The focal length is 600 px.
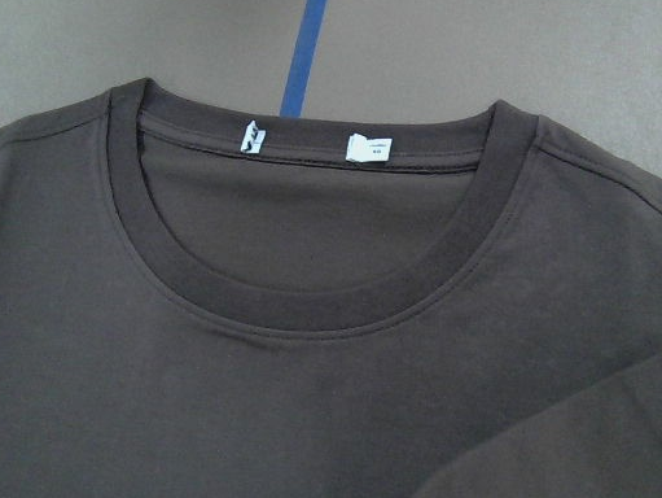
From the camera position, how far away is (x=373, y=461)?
0.23 m

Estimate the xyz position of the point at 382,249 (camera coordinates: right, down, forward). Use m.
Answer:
(0.022, 0.000, 0.255)

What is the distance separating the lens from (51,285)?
0.27 meters

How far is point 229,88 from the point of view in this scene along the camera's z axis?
11.44 inches

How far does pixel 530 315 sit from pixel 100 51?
24.5cm

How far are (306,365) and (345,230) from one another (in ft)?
0.20

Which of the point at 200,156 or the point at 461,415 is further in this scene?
the point at 200,156

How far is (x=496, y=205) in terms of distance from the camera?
0.25 meters

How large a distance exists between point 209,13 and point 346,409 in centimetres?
20.6

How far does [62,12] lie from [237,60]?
0.10 metres

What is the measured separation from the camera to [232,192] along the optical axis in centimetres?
27.6

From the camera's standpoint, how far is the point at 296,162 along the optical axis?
0.899 ft

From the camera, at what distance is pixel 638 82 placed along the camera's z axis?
261 mm

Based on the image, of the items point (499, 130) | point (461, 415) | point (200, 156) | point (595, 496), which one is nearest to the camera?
point (595, 496)

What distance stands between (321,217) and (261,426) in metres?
0.09

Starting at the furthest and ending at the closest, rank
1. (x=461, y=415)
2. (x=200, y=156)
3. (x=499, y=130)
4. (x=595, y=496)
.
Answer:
(x=200, y=156), (x=499, y=130), (x=461, y=415), (x=595, y=496)

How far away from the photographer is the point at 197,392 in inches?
9.76

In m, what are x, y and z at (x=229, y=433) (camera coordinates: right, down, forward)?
(-0.041, 0.075, 0.240)

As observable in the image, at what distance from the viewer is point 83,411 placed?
0.829 feet

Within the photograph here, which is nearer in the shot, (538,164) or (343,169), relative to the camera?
(538,164)

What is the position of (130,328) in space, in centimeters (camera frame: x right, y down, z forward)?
(-8.8, 3.5, 26.1)

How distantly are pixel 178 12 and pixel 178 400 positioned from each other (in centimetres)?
19.3

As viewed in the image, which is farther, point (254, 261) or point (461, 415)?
point (254, 261)
